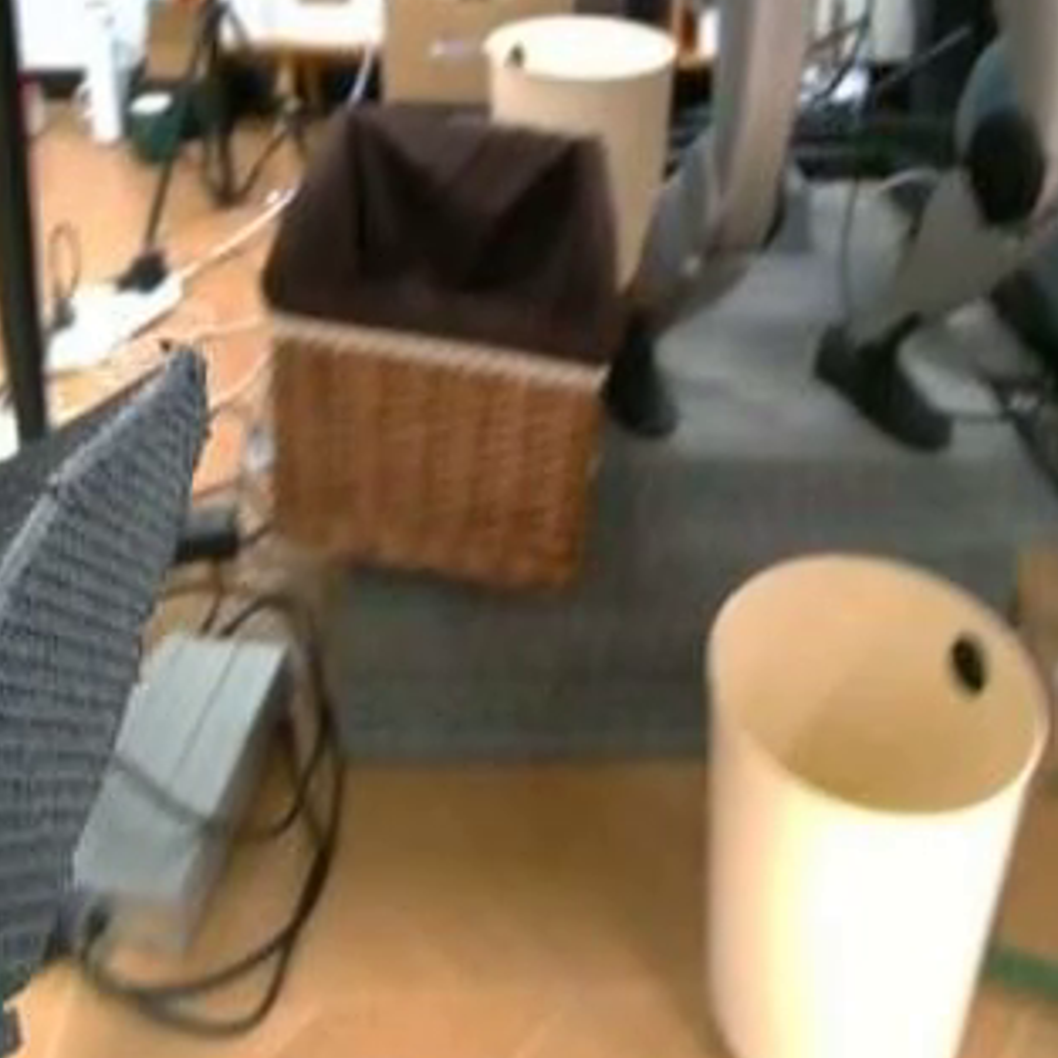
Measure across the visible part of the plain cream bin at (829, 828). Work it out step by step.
Physical size ≈ 20.6 cm
Opposite edges: (708, 828), (1019, 828)
Size in the image = 1019 − 708 = 311 px
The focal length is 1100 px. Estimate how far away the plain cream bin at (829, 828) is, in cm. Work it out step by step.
Distance from the camera = focal length × physical size / size in the image = 1100 × 20.6 / 311 = 72.9 cm
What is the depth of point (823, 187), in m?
1.974
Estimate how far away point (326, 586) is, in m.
1.261
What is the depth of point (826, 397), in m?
1.389
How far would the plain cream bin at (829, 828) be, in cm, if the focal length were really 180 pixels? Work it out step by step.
Distance from the camera = focal length × physical size / size in the image = 180 × 20.6 / 311 = 11.9 cm
